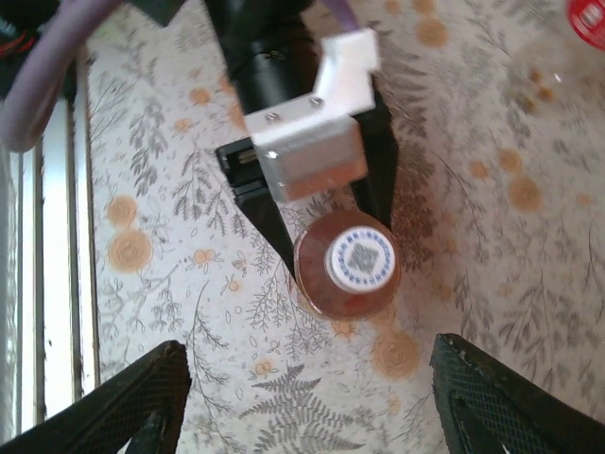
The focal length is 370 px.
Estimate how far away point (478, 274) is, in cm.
36.5
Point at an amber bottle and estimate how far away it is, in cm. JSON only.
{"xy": [326, 288], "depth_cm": 19.7}
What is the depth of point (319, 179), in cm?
14.7
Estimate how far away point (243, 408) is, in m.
0.319
